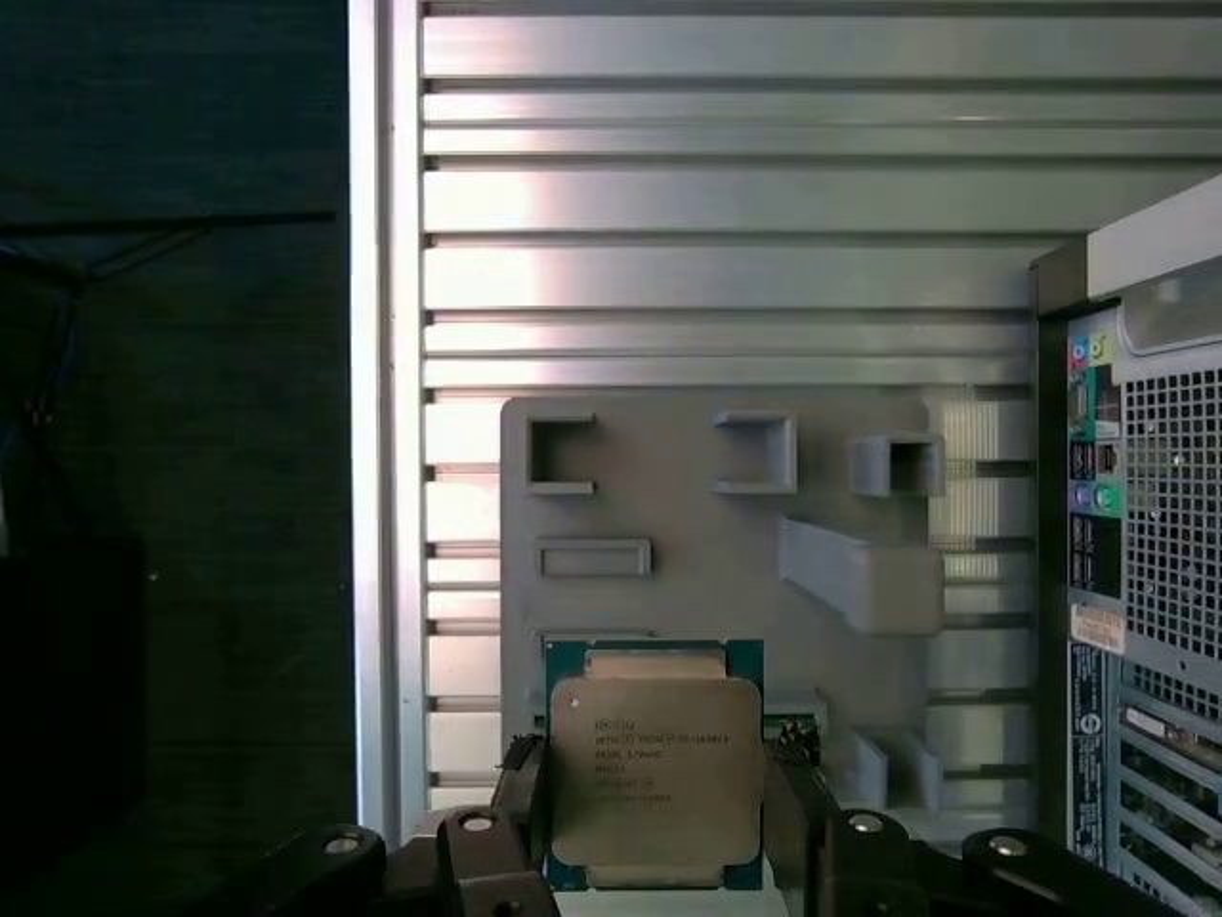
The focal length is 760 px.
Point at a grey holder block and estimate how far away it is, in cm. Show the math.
Pixel: (884, 587)
Edges: (850, 625), (867, 542)
Size in the image = √((867 − 850)² + (625 − 542)²) = 85 px
True size ≈ 2.8 cm
Depth = focal length × true size ÷ size in the image = 760 × 2.8 ÷ 85 = 25.0 cm
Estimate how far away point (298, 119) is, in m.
1.207
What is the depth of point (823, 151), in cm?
38.4
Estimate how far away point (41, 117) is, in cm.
121.5
